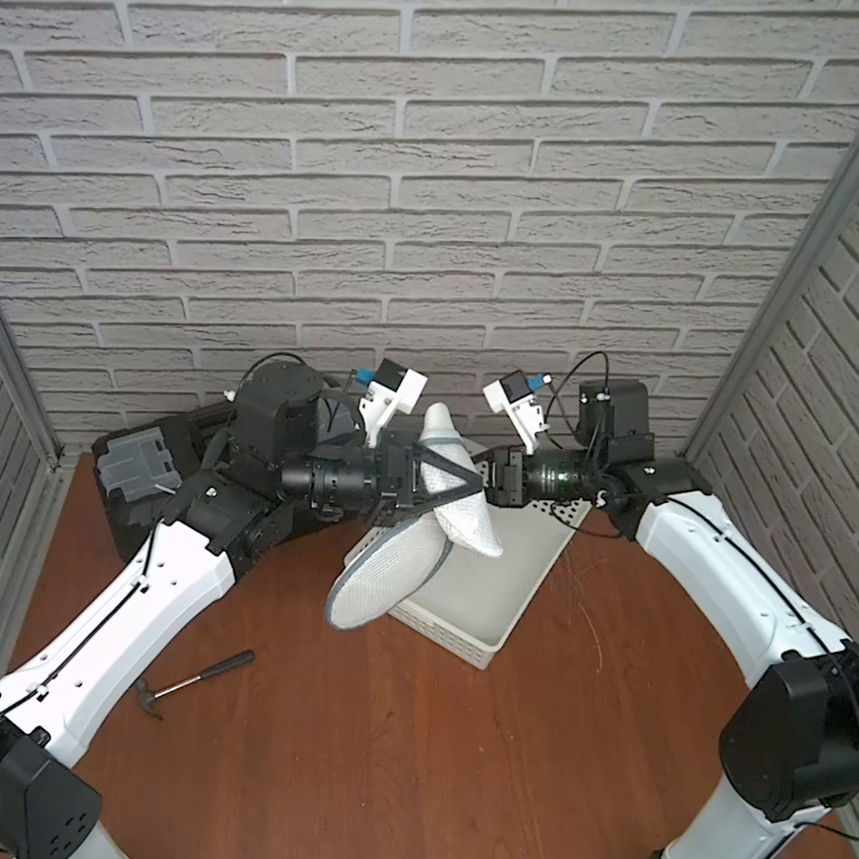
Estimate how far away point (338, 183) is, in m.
0.896
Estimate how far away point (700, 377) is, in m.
1.144
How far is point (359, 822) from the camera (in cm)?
83.4
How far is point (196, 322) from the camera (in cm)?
106.7
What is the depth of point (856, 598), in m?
0.872
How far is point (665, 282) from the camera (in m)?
1.010
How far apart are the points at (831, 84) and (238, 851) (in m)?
1.162
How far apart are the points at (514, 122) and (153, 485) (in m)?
0.664
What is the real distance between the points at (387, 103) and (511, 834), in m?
0.909
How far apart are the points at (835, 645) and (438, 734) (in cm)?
51.5
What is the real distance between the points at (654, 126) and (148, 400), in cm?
85.5
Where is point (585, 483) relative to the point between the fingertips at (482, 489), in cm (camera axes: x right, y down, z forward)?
11.5, -0.8, 5.9
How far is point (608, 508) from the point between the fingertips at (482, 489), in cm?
12.9
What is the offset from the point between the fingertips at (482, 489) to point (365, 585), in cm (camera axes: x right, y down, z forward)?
-10.5, 9.1, 4.2
